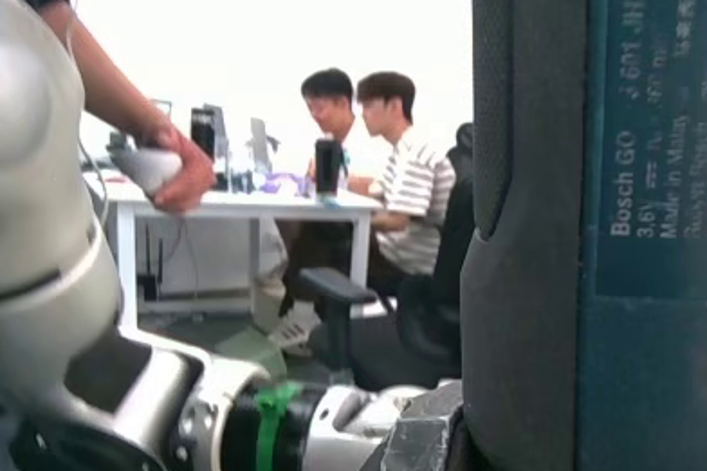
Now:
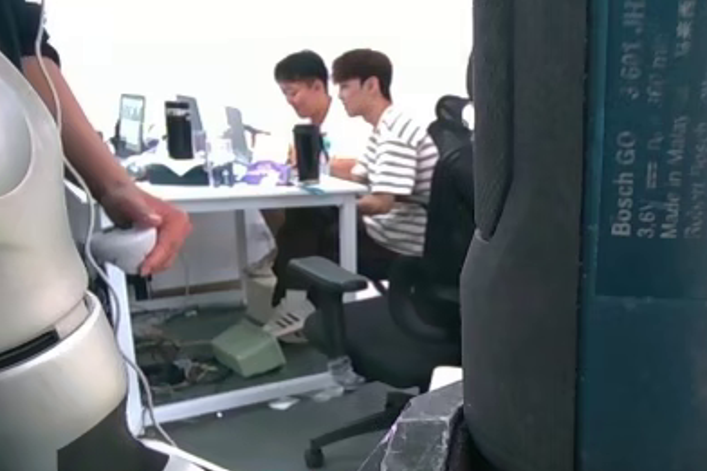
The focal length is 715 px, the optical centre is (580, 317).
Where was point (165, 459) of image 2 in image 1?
moved
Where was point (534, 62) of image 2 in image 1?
on the gripper
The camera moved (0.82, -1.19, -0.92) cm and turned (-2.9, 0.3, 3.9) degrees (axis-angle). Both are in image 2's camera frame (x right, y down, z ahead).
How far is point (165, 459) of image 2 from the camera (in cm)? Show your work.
In image 1: it moved, so can't triangulate
Estimated depth ≈ 31.5 cm
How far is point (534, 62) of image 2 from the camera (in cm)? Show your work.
In image 1: it moves with the camera, so can't triangulate
Estimated depth ≈ 6.2 cm
